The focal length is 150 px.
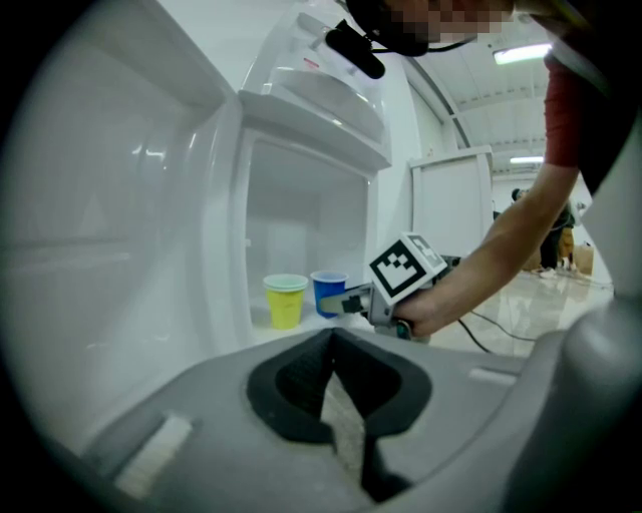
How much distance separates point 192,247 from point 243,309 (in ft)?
0.332

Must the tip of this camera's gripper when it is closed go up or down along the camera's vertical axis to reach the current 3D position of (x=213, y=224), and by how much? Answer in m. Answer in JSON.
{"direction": "up", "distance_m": 0.083}

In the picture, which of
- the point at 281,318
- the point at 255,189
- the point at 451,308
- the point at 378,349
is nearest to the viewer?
the point at 378,349

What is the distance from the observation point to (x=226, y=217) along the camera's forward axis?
143 millimetres

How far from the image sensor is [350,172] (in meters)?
0.285

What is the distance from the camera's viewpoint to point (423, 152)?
3.533ft

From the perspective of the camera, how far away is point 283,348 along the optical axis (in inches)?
2.94

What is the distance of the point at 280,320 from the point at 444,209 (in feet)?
3.453

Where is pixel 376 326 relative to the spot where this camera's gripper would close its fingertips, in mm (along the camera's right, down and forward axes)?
(61, 45, 82)

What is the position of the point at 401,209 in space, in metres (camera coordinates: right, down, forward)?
(0.467, -0.285, 0.868)

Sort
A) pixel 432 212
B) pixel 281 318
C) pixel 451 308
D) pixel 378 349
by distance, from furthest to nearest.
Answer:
pixel 432 212
pixel 281 318
pixel 451 308
pixel 378 349

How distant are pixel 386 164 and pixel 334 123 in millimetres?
158

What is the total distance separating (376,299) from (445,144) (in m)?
3.030

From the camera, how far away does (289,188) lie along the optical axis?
0.360 metres

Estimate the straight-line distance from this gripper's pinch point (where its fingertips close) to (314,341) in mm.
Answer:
29

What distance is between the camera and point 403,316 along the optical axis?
0.176 meters

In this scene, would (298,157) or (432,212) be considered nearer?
(298,157)

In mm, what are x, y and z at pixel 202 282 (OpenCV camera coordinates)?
(-115, 25, 115)

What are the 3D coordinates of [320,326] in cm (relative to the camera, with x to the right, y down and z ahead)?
(-1.2, 13.1, 26.4)

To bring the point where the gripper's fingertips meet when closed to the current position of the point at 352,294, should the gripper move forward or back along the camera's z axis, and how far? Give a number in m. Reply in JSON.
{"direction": "forward", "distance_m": 0.111}

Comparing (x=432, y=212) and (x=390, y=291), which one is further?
(x=432, y=212)

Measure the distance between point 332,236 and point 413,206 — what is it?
0.832 meters

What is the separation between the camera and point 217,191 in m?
0.124

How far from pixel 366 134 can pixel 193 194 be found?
0.276 m

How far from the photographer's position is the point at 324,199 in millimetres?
403

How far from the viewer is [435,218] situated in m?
0.828

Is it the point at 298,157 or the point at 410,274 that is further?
the point at 298,157
